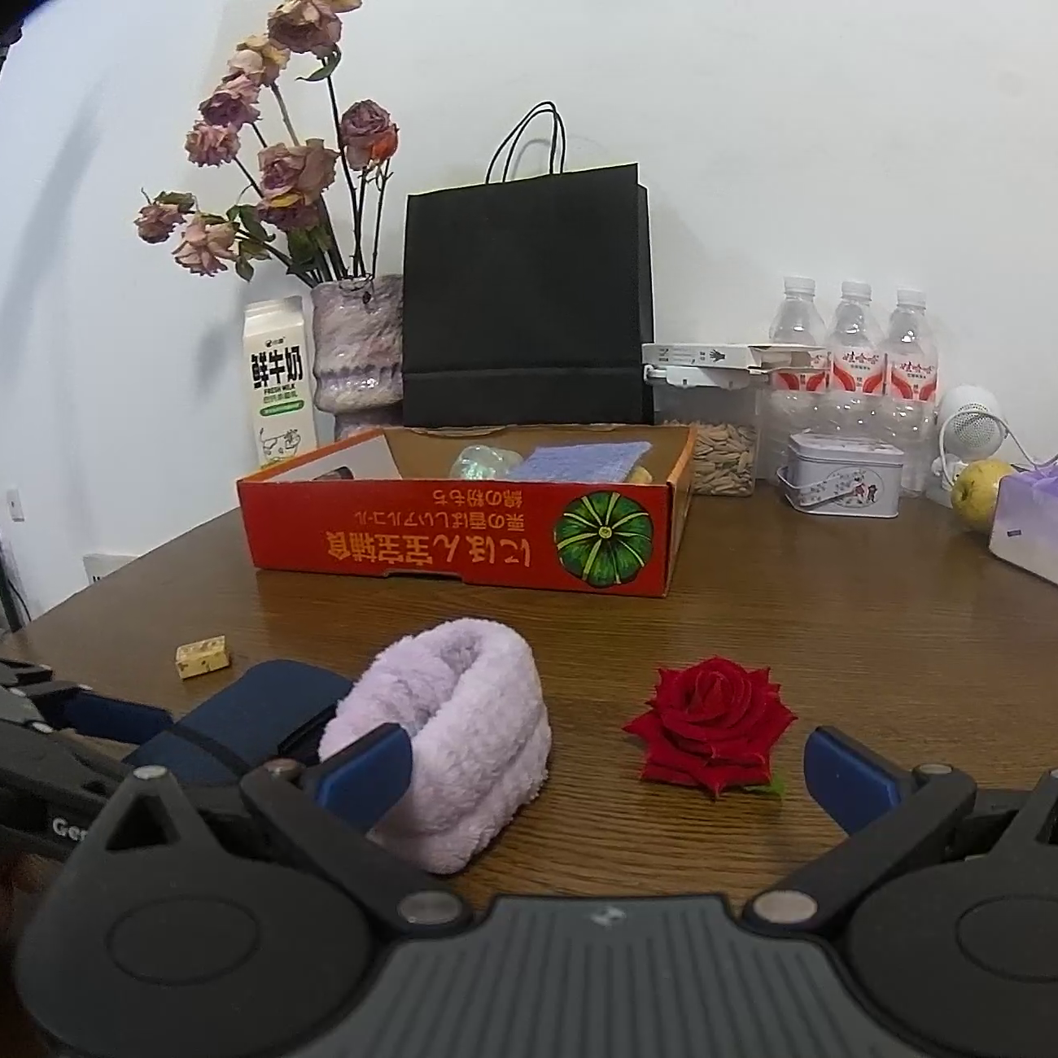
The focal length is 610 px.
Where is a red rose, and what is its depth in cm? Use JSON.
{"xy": [709, 723], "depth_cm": 20.1}
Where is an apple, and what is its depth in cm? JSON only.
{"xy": [979, 492], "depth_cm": 45.3}
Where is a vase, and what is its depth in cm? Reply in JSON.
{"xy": [356, 350], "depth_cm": 56.5}
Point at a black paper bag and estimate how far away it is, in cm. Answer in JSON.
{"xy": [528, 302], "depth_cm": 53.1}
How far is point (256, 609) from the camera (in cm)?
35.7
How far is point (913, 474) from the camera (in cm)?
59.1
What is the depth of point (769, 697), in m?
0.21
